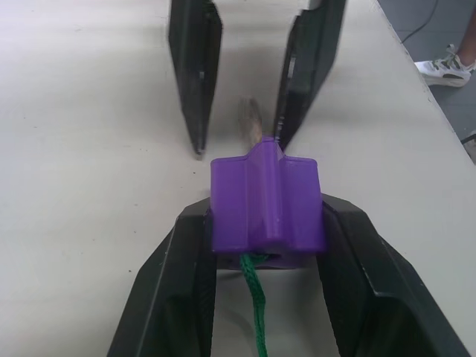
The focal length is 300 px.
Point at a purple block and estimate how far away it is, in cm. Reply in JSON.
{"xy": [265, 197], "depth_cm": 7.4}
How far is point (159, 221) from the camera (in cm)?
9.6
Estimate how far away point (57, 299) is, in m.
0.083
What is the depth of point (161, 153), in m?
0.110
